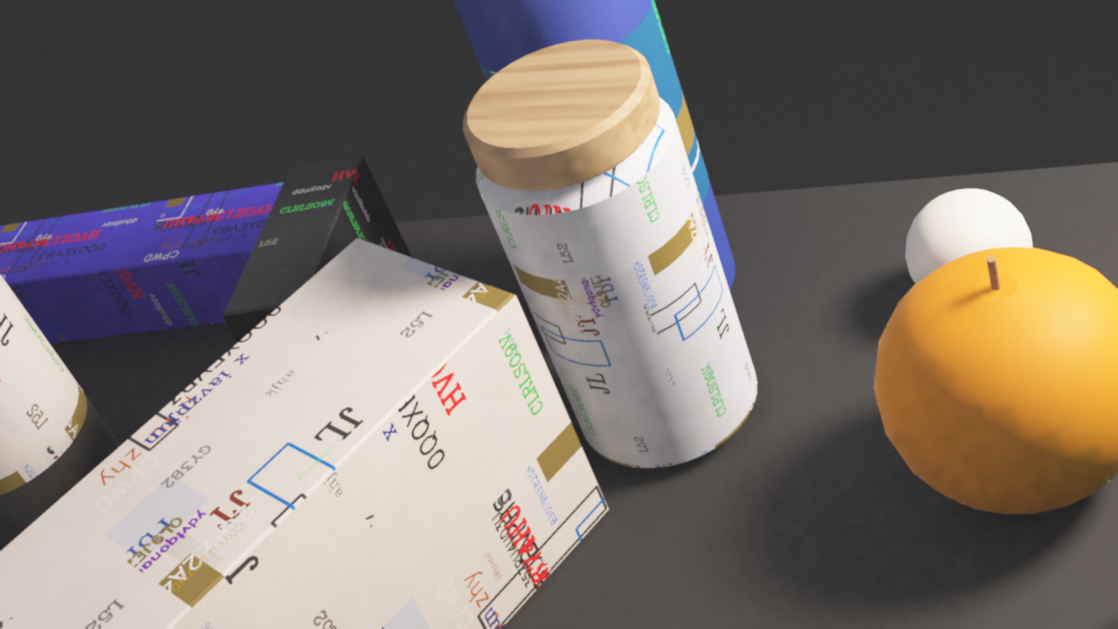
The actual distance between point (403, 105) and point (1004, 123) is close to 84.1 cm.
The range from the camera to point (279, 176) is 206.9 cm.
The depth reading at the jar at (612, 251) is 42.5 cm.
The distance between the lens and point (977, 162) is 162.7 cm.
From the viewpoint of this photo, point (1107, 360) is 38.9 cm away.
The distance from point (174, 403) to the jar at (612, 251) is 13.4 cm.
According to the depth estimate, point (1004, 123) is 166.3 cm from the camera.
